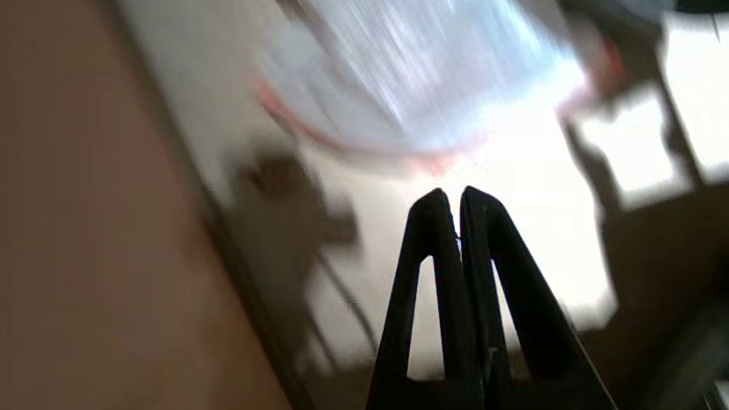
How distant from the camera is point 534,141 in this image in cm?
67.6

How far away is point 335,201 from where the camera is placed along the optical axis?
751 millimetres

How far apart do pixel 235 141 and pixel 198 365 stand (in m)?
0.311

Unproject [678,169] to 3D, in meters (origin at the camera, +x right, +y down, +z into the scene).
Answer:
(0.374, -0.042, 0.661)

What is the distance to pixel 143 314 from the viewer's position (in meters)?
0.503

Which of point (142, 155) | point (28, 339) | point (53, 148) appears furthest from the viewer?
point (142, 155)

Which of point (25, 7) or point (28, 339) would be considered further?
point (25, 7)

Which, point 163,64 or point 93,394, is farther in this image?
point 163,64

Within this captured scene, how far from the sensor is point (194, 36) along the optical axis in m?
0.758

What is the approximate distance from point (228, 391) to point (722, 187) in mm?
603

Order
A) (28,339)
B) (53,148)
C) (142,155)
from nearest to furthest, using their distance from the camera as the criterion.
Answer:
1. (28,339)
2. (53,148)
3. (142,155)

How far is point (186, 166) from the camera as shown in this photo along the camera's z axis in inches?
28.59

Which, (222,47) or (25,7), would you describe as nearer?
(25,7)

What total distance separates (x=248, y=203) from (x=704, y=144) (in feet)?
1.845

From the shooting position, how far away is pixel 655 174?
66.5cm

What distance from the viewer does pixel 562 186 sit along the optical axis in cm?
67.9

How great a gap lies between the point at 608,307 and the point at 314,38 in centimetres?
46.3

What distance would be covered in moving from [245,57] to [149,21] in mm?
129

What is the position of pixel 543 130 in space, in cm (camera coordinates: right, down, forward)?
(21.2, -8.8, 67.1)

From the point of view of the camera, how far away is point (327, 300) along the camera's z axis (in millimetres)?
757

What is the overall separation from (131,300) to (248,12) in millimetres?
416

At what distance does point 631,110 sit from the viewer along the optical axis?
25.97 inches

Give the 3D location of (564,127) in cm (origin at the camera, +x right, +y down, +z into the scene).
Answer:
(23.8, -9.1, 67.1)
